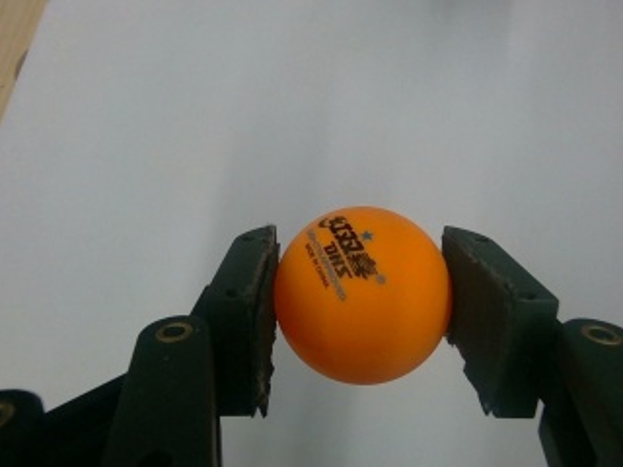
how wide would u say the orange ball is The orange ball: about 3.4 cm.
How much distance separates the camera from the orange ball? Depth: 7.5 cm.
